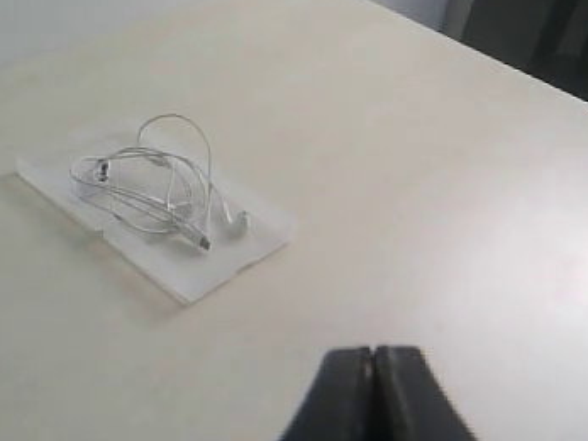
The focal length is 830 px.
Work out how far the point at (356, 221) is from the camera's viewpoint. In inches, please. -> 26.4 in
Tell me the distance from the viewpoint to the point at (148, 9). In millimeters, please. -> 871 mm
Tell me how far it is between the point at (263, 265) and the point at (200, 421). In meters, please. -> 0.144 m
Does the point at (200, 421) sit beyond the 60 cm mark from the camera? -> no
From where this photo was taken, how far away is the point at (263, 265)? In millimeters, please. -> 610 mm
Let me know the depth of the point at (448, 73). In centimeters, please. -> 91.7 cm
